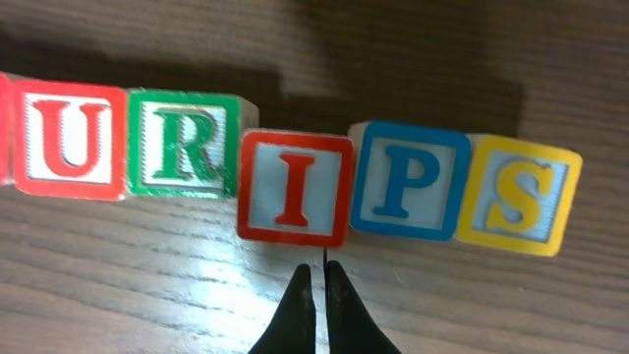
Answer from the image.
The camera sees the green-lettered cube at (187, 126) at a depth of 3.2 inches.
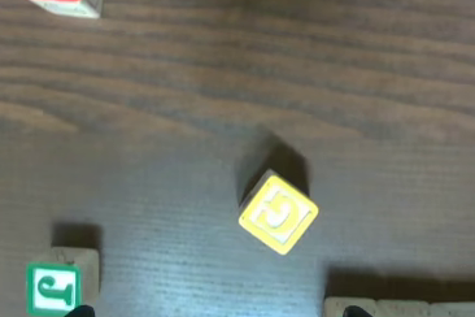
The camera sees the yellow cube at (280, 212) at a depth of 8.3 inches.
